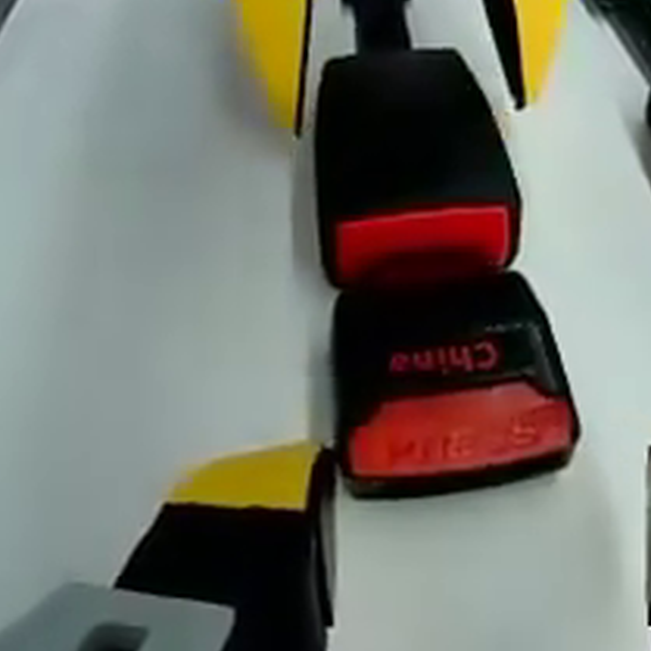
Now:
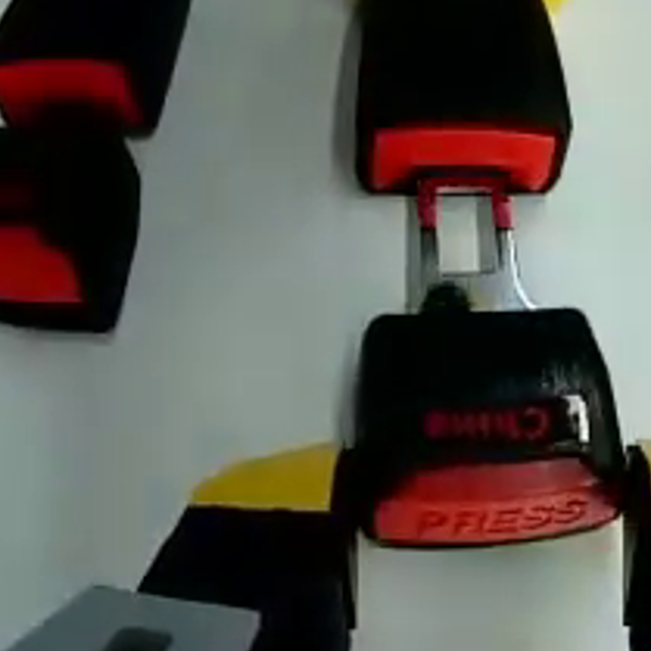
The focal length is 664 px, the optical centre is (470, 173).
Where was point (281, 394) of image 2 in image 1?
out of view
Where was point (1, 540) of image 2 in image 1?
out of view
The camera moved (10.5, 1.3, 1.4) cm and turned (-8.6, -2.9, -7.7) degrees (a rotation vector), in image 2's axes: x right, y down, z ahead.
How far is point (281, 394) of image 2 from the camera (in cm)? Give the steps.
In image 1: out of view, so can't triangulate
Depth ≈ 13.9 cm
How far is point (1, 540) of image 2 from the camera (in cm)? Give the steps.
In image 1: out of view, so can't triangulate
Depth ≈ 10.7 cm
